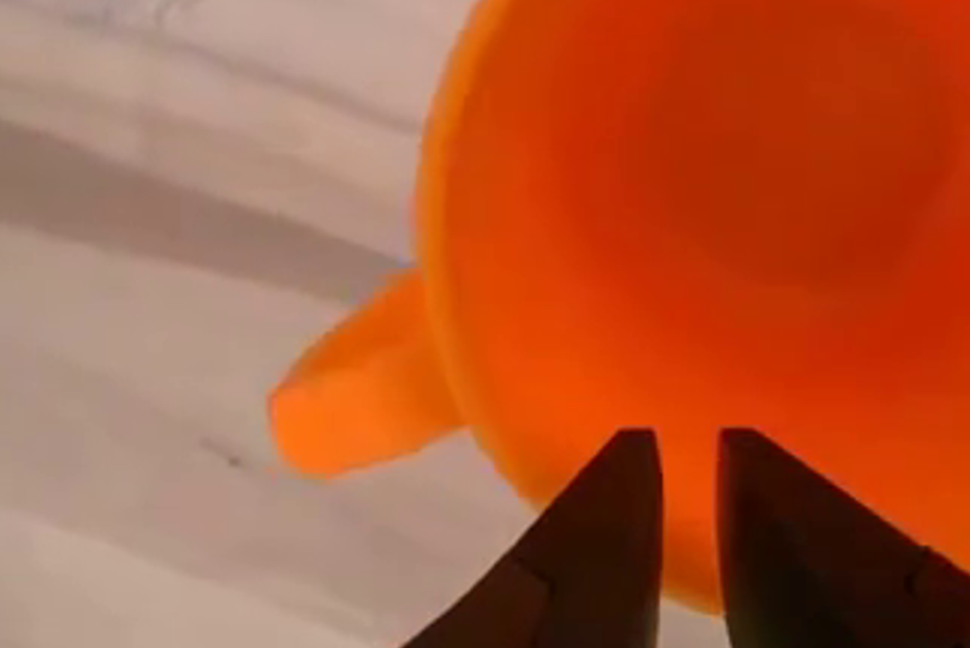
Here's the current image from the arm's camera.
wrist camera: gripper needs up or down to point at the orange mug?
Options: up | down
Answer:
up
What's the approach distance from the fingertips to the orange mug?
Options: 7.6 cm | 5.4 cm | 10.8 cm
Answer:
7.6 cm
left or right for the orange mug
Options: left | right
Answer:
right
